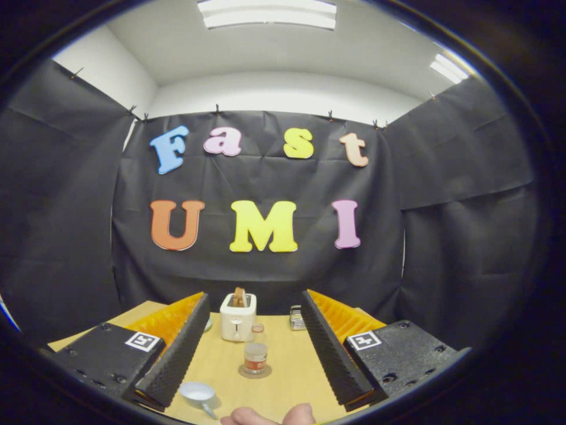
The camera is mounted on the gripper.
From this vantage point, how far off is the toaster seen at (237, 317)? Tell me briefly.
Looks like 0.532 metres.
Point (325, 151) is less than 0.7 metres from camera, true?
No
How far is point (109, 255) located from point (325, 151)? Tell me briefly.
~1.532 metres
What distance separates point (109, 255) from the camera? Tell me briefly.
About 0.776 metres.
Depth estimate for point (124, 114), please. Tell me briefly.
The depth is 0.878 metres.
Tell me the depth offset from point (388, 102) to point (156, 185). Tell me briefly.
Depth difference is -0.521 metres.
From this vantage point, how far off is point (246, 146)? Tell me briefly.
Estimated at 1.098 metres.
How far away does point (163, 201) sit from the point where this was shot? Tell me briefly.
0.956 metres from the camera.
